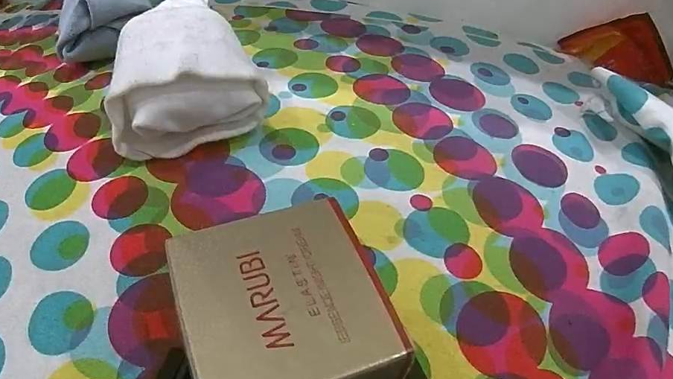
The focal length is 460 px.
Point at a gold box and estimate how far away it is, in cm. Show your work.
Pixel: (297, 348)
Edges: (188, 355), (389, 300)
Size in the image = √((389 - 188)² + (355 - 300)²) = 208 px
Real size ≈ 4.1 cm
Depth = focal length · real size / size in the image = 460 · 4.1 / 208 = 9.1 cm
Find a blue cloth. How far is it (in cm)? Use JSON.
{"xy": [99, 8], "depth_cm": 20.6}
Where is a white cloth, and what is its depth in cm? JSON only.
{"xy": [185, 86], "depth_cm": 16.0}
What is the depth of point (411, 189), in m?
0.173
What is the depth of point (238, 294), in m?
0.093
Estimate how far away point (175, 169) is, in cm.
18.1
